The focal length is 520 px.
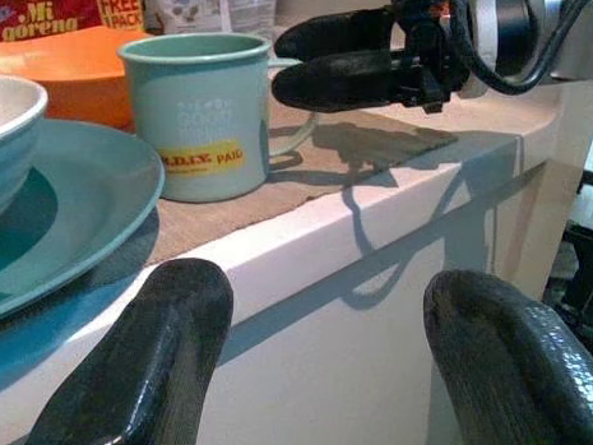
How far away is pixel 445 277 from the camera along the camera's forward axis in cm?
9.7

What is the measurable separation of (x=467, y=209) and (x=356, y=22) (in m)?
0.162

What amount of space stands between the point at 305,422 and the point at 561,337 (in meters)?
0.325

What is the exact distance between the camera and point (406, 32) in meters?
0.277

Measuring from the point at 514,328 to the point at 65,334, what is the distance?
0.168 meters

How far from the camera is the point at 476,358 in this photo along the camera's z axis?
81mm

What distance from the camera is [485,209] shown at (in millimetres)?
417

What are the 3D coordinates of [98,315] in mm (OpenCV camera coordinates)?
(-78, 37, 201)

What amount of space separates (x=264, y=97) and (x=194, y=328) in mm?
223

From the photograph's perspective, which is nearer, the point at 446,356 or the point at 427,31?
the point at 446,356

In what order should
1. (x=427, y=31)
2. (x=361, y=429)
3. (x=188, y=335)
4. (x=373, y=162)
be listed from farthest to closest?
(x=361, y=429) → (x=373, y=162) → (x=427, y=31) → (x=188, y=335)

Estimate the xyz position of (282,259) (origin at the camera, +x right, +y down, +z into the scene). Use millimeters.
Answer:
(-7, 19, 258)

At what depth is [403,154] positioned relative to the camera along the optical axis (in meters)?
0.357

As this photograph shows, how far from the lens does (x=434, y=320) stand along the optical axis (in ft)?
0.329

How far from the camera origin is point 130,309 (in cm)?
7.8

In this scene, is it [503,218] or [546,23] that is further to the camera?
[503,218]

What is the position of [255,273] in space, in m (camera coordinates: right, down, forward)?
(-0.020, 0.025, 0.249)

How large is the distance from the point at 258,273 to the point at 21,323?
105 mm

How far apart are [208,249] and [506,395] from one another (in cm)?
19.1

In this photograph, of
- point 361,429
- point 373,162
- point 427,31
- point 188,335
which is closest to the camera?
point 188,335

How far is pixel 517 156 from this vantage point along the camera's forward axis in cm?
39.9

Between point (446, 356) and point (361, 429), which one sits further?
point (361, 429)

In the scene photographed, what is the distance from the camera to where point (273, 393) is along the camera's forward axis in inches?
12.69
